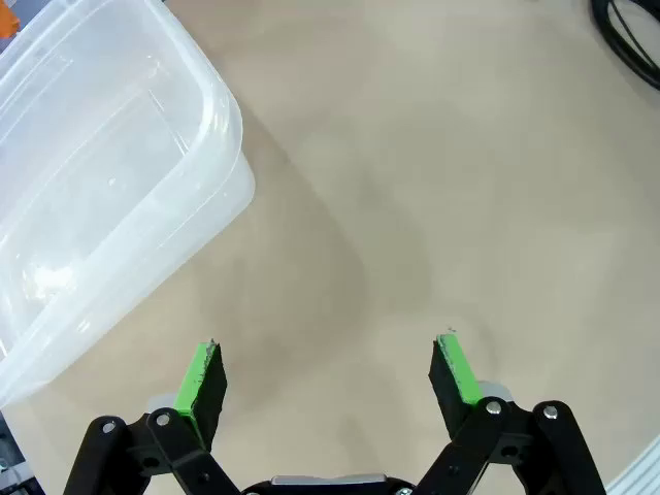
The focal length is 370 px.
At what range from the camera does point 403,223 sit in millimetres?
242

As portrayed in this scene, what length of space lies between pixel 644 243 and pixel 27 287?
53.1 centimetres

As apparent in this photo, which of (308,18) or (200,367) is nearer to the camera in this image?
(200,367)

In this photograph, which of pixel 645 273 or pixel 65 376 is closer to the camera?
pixel 645 273

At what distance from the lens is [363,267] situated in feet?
0.796

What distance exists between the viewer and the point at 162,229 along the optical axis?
15.1 cm

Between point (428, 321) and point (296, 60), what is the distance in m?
0.215

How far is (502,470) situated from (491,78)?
29.1 centimetres

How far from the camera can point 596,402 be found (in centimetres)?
21.4

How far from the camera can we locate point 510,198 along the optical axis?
0.236 meters

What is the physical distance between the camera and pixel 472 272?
234mm

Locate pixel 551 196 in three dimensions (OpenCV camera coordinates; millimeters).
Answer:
(158, -41, 232)

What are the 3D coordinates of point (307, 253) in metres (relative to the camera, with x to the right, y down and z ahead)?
(-0.014, 0.000, 0.248)

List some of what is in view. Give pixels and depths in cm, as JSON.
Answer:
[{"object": "table", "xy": [413, 155], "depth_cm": 24.6}]

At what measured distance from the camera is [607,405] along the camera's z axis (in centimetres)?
21.3

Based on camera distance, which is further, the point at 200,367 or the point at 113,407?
the point at 113,407

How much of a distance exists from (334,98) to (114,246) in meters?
0.184

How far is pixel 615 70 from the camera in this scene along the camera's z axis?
233mm
